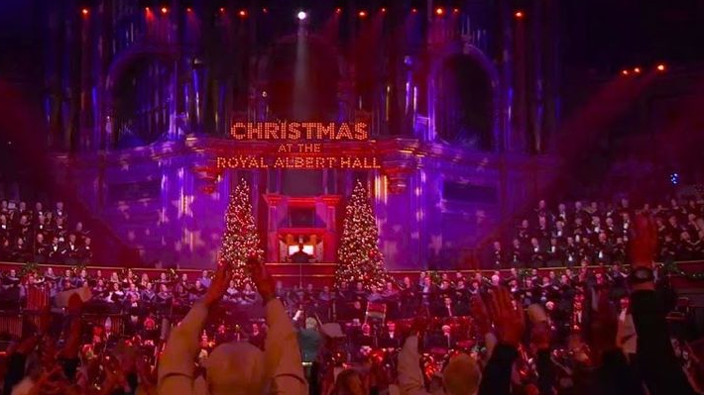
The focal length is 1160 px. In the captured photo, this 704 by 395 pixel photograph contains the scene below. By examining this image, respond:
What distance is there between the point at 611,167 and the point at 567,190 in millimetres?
869

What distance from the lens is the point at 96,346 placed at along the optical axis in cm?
1373

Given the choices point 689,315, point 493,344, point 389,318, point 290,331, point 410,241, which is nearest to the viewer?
point 290,331

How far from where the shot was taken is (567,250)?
17239mm

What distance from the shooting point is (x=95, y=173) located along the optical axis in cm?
2084

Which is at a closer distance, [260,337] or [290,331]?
[290,331]

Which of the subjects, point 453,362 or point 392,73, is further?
point 392,73

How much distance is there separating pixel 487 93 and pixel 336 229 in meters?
3.79

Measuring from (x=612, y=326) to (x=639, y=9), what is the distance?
1786 centimetres

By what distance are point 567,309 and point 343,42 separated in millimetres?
7425

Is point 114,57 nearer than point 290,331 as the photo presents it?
No

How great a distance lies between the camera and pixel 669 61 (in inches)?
802

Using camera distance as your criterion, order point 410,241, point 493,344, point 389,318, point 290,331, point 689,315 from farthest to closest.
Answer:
point 410,241
point 389,318
point 689,315
point 493,344
point 290,331

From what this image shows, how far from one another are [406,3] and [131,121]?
668 cm

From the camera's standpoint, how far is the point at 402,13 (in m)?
19.2

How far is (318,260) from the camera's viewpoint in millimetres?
19947

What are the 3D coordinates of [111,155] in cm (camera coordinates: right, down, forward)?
(-432, -75, 2069)

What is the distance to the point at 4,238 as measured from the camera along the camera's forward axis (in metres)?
16.8

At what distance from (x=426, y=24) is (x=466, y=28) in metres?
0.80

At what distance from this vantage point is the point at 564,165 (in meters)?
21.5

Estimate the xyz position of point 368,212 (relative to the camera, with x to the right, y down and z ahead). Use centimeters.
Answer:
(27, 25, 1961)

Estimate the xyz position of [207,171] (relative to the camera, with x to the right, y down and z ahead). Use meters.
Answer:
(-2.50, -0.45, 20.08)

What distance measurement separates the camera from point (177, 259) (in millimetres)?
19837
